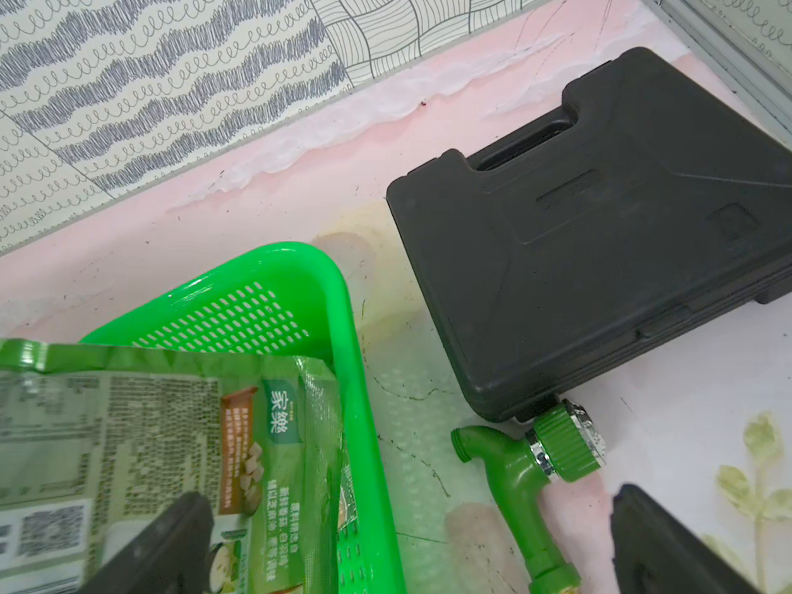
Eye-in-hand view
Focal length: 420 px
- Camera's-eye view: which sideways move, left or right, would risk hitting the green plastic tap?
= right
- Moving the green basket located at (269, 303) away from the photo's centre by pushing: which side is the pusher on, right or left?
= right
